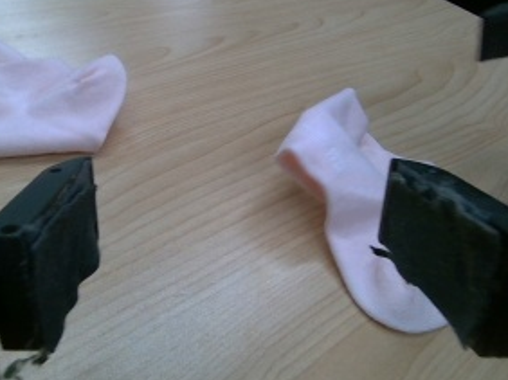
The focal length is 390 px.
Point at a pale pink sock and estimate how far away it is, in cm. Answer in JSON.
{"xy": [330, 155], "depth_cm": 17.6}
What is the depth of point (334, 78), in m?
0.290
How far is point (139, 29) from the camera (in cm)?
29.5
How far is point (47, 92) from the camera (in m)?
0.200
